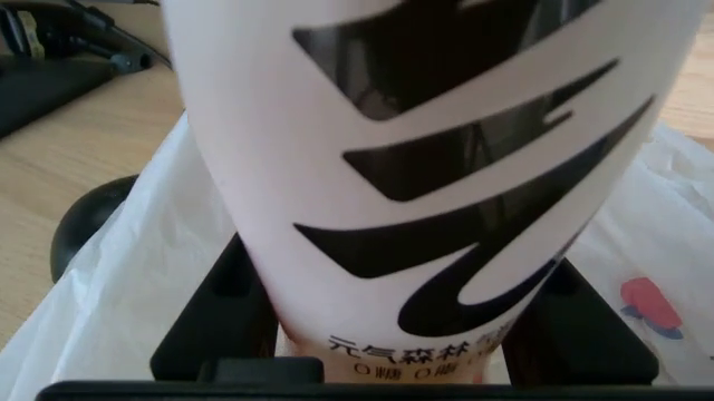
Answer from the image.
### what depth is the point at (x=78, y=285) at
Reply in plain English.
4.1 in or so.

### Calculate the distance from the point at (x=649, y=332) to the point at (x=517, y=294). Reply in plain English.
Somewhere around 6.1 in.

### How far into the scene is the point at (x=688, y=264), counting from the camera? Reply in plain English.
About 6.3 in from the camera.

